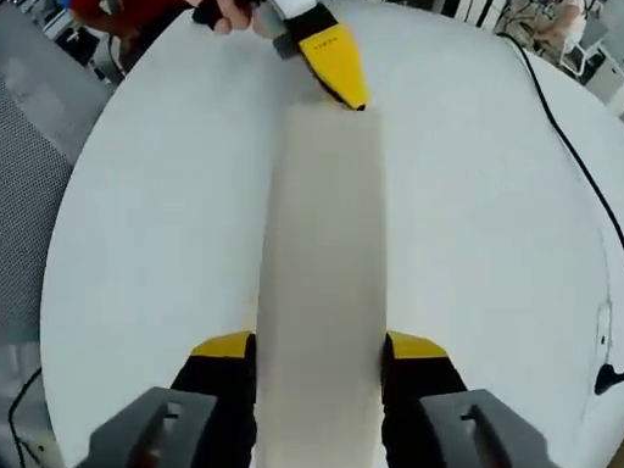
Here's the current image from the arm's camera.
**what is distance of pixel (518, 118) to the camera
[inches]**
8 inches

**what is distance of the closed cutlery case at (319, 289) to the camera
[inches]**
4 inches

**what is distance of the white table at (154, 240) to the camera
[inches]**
6 inches

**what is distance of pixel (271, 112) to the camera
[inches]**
7 inches

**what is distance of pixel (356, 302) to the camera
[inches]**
4 inches

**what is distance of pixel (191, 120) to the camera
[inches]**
8 inches

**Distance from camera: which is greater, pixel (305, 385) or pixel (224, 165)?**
pixel (224, 165)

